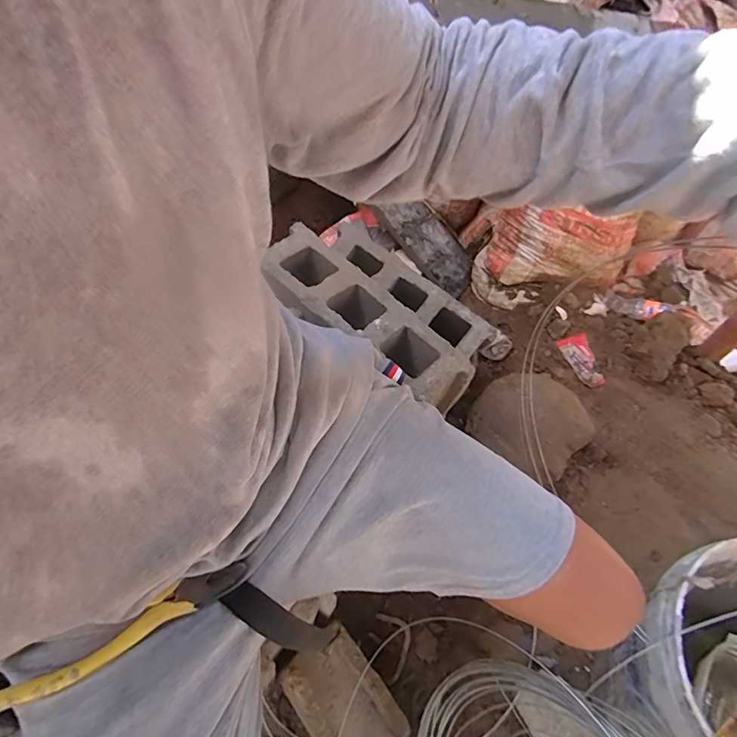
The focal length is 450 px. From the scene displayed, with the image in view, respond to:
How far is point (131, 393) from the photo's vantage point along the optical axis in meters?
0.256

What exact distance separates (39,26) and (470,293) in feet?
3.746

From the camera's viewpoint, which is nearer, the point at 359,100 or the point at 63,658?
the point at 359,100

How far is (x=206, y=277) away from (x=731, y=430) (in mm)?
1201

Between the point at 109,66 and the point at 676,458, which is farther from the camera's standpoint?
the point at 676,458

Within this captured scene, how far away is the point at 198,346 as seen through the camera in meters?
0.273

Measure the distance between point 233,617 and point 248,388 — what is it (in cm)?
18.2

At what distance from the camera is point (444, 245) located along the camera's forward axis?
4.028 ft

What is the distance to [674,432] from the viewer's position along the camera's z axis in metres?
1.003

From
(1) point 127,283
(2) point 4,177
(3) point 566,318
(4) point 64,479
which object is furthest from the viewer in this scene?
(3) point 566,318

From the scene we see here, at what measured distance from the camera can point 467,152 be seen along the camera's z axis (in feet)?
1.028

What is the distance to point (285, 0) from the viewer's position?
0.203 m

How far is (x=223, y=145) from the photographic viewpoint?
205mm

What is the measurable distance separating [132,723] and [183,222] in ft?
1.098

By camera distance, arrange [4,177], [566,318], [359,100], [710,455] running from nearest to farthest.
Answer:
[4,177] → [359,100] → [710,455] → [566,318]

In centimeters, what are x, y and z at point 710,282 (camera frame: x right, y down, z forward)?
(94.8, -23.7, 125.6)

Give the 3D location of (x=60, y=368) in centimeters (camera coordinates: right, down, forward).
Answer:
(-14.0, 0.0, 20.6)

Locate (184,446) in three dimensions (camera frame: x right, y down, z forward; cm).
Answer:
(-12.3, 5.2, 30.4)

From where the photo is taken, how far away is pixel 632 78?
0.243 metres

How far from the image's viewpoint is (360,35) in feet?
0.775

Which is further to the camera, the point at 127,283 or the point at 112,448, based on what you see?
the point at 112,448

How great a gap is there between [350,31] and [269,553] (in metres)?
0.364

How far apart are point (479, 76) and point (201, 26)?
0.181m
